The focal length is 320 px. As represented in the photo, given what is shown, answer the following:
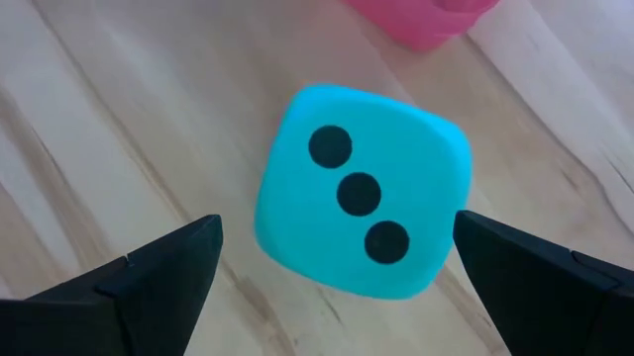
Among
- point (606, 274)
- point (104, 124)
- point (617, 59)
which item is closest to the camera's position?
point (606, 274)

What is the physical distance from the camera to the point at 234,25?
0.211 metres

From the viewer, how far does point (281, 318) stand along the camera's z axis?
21.3 centimetres

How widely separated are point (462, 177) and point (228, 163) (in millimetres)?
145

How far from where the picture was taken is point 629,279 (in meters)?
0.063

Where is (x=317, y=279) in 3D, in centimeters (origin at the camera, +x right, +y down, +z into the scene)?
(0.1, 4.2, 13.1)

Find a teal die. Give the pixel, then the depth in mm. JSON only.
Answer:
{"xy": [361, 232], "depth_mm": 127}

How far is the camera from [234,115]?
0.213 m

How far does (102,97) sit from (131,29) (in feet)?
0.167

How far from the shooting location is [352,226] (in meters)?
0.127

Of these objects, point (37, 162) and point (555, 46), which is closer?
point (555, 46)

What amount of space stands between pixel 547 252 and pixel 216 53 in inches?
8.17

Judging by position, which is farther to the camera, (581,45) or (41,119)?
(41,119)

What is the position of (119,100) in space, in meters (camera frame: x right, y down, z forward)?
(-0.135, -0.052, 0.221)

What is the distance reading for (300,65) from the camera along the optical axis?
0.679 feet

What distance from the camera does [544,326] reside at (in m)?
0.072

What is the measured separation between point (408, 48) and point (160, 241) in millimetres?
180

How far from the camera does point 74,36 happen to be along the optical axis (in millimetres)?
223
